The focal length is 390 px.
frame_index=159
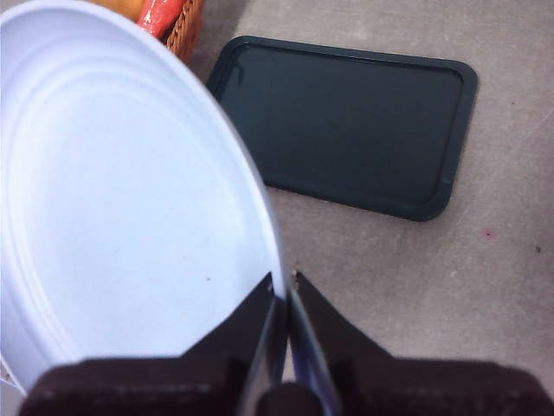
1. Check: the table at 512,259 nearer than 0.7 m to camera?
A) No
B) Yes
B
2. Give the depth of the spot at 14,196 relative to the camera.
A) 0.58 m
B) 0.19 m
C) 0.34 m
B
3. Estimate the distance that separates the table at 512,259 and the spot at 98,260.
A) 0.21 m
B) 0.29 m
B
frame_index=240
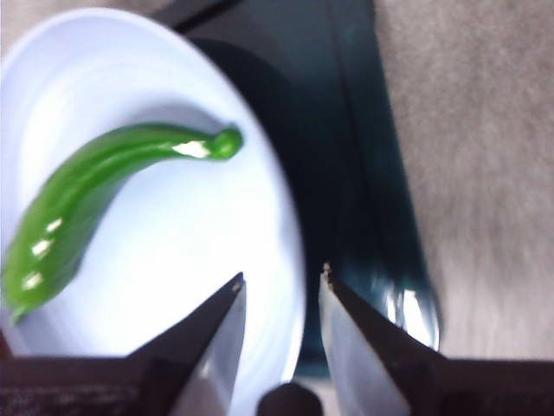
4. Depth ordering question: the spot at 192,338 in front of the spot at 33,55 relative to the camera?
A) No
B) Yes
B
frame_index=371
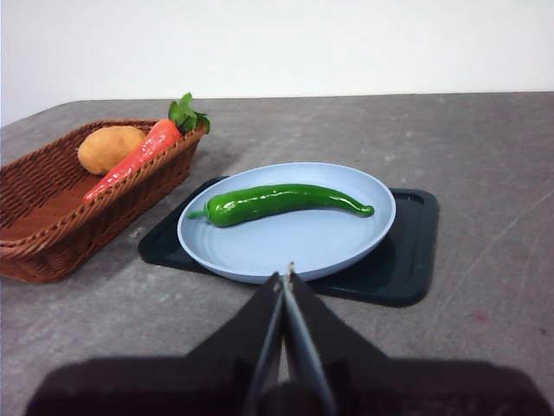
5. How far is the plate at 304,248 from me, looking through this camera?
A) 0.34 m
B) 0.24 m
A
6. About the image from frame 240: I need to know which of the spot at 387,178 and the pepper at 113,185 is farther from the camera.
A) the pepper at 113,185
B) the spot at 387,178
A
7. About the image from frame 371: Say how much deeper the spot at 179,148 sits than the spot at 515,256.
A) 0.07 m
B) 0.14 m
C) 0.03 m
B
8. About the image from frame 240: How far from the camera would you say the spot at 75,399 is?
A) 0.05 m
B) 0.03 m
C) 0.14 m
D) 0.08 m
A
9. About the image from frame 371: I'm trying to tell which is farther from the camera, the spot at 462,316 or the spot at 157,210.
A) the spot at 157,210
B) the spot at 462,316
A
